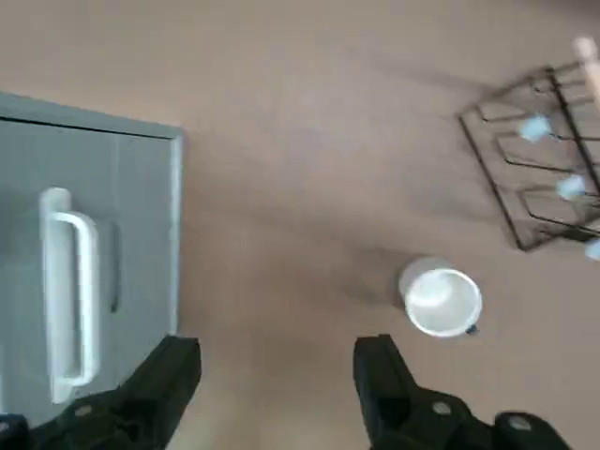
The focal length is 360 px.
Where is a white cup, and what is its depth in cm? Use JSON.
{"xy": [442, 299], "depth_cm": 54.3}
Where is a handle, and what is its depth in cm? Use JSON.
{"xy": [88, 262], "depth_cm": 31.9}
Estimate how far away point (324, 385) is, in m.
0.613
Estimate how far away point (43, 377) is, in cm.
32.3
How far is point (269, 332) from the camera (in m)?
0.602
